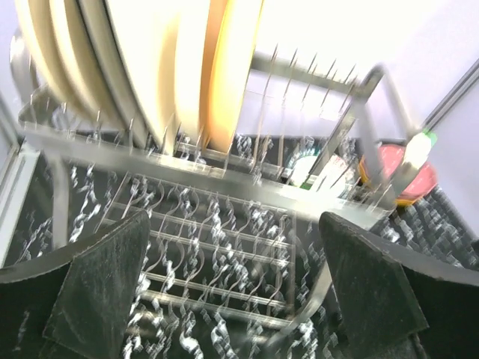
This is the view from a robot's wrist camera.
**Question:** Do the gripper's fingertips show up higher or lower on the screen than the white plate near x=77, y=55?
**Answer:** lower

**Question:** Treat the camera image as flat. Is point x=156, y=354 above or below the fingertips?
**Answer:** below

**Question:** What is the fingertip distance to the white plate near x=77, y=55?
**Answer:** 18.3 centimeters

